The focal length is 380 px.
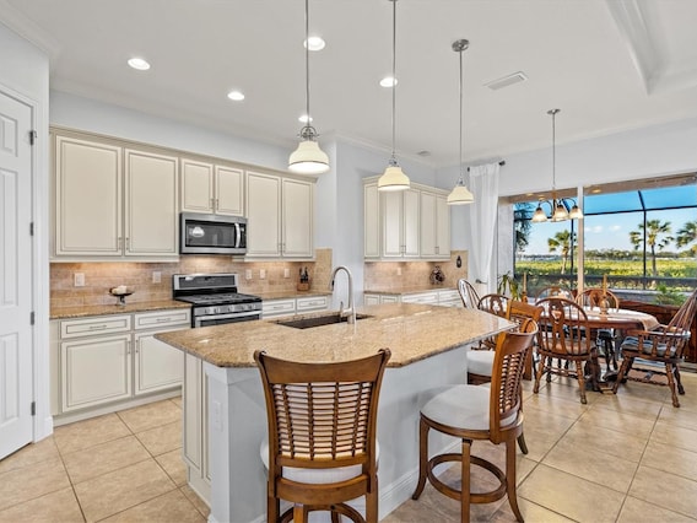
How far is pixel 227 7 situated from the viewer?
2.46 metres

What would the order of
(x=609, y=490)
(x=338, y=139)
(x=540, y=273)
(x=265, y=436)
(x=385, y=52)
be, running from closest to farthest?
(x=265, y=436), (x=609, y=490), (x=385, y=52), (x=338, y=139), (x=540, y=273)

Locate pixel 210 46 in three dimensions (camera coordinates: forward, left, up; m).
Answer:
(2.87, 1.06, 1.64)

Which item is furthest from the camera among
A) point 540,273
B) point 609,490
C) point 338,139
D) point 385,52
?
point 540,273

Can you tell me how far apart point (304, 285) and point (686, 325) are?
13.4ft

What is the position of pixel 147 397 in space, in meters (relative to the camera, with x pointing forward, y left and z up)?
(3.53, 1.90, -1.28)

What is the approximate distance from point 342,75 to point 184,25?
1.33m

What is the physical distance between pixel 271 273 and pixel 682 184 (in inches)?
201

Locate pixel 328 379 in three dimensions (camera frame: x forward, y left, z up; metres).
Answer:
(1.29, 0.07, -0.40)

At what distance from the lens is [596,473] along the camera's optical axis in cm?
249

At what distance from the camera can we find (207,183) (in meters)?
4.18

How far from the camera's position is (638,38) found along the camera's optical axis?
309 cm

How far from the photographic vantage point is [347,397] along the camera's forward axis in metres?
1.36

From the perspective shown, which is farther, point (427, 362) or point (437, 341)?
point (427, 362)

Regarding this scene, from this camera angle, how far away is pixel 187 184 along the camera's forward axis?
402cm

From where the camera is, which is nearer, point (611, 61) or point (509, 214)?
point (611, 61)

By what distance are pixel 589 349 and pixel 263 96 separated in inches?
158

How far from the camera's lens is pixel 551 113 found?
4.37 metres

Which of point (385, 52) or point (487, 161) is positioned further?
point (487, 161)

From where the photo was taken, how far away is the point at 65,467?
95.9 inches

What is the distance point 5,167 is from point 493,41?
11.8ft

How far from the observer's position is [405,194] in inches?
217

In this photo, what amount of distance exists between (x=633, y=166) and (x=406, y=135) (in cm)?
276
